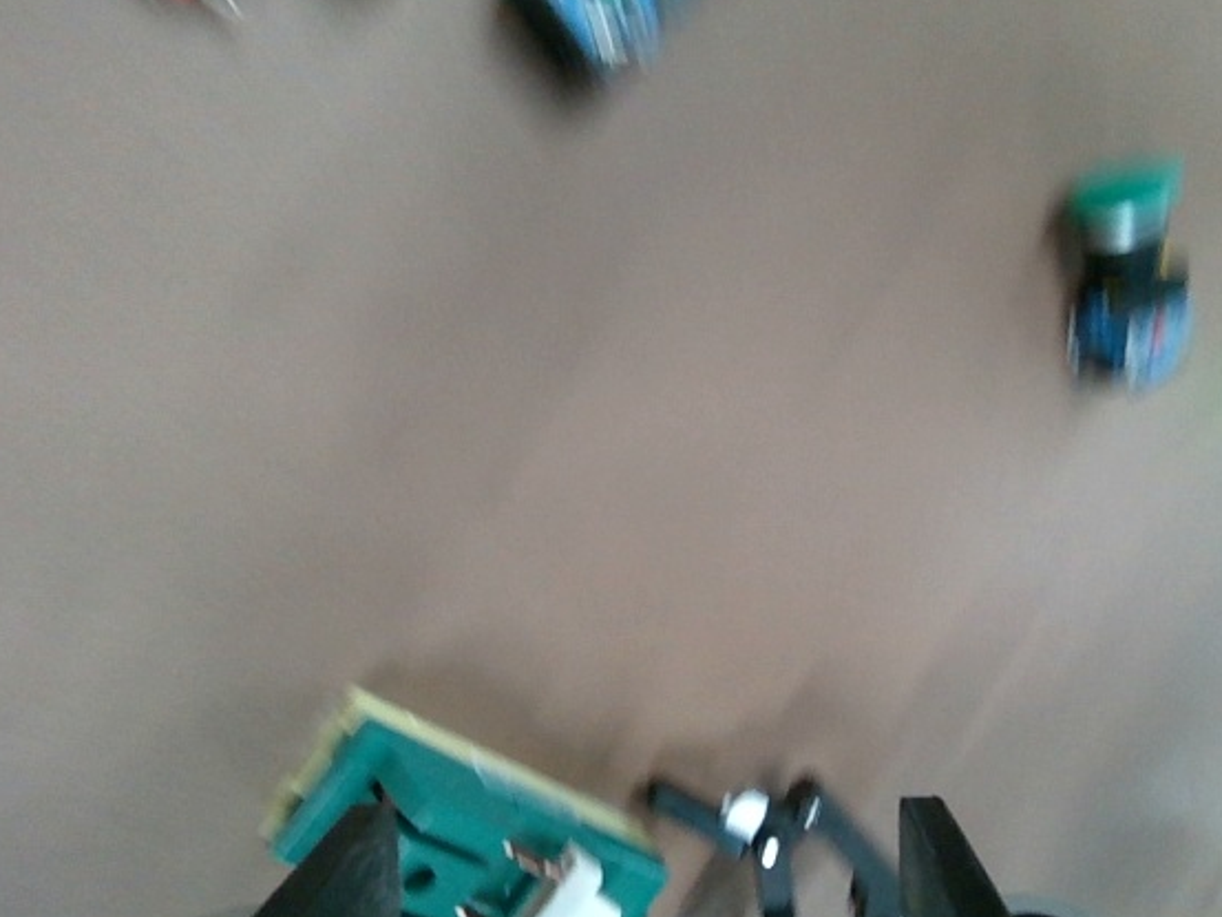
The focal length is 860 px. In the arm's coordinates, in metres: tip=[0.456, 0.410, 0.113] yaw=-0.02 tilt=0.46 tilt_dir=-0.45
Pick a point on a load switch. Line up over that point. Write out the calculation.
Load switch: at (447, 820)
Spot straight below the gripper: (509, 591)
Gap right in the picture ≈ -0.031 m
Gap up in the picture ≈ -0.044 m
Picture right, in the arm's axes = (cos(yaw), sin(yaw)) = (cos(-0.02), sin(-0.02)) = (1.000, -0.020)
Picture up, in the arm's axes = (-sin(yaw), cos(yaw)) = (0.020, 1.000)
Move = gap right × picture right + gap up × picture up = -0.031 × (1.000, -0.020) + (-0.044) × (0.020, 1.000) = (-0.032, -0.043) m
Goal = tip + move = (0.456, 0.410) + (-0.032, -0.043) = (0.424, 0.367) m
Distance to move = √((-0.032)² + (-0.043)²) = 0.054 m
Lined up before the move (within 0.02 m)? 0.054 ≥ 0.02, so no
